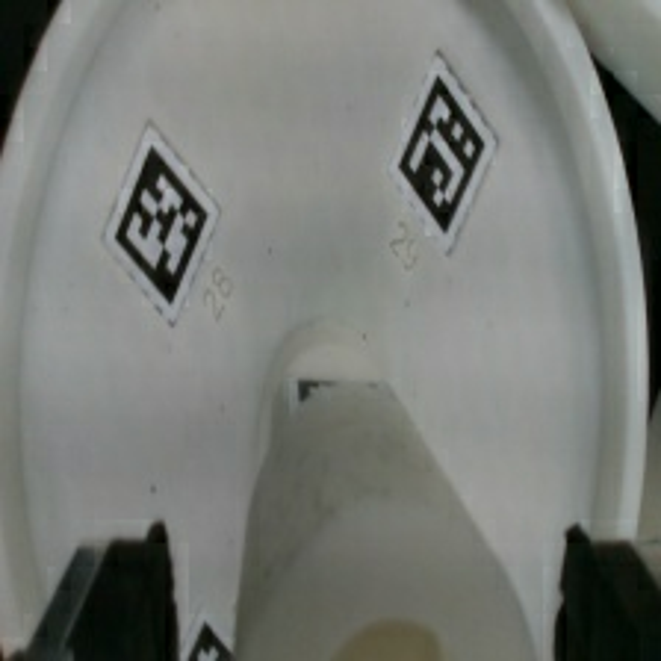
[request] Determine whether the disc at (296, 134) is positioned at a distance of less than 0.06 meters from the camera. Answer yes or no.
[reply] no
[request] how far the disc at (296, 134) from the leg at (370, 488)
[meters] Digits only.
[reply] 0.097
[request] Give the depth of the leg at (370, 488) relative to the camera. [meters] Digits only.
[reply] 0.060
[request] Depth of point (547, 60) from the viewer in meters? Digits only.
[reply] 0.141
